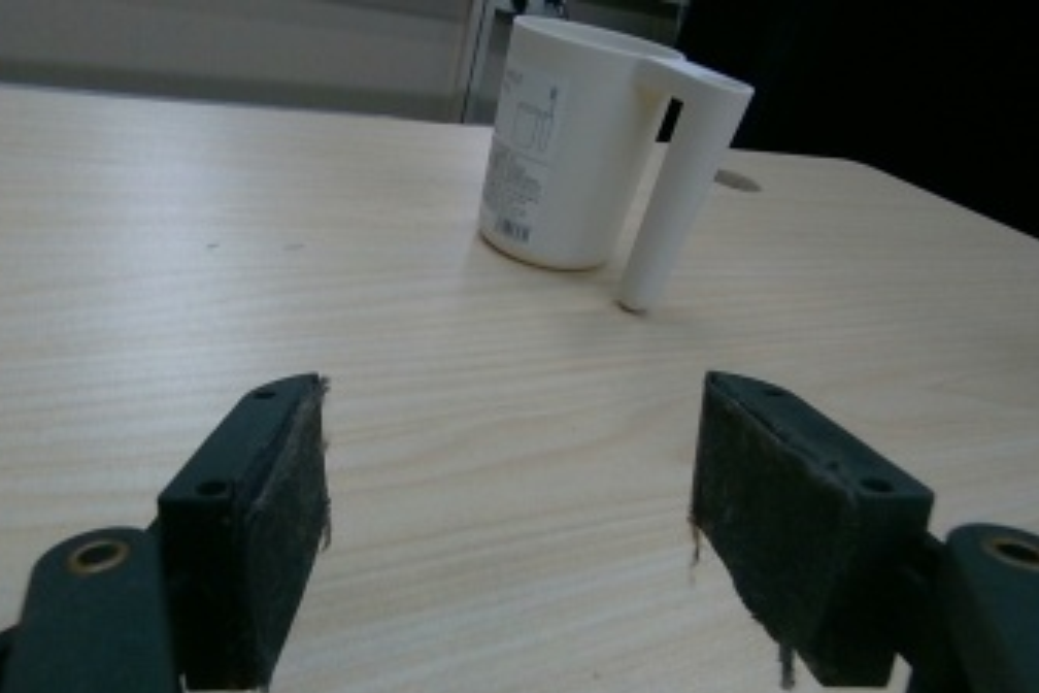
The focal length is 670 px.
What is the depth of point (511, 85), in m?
0.285
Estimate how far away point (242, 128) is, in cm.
39.6
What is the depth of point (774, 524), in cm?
8.2
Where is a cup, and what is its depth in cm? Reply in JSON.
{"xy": [589, 81], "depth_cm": 26.4}
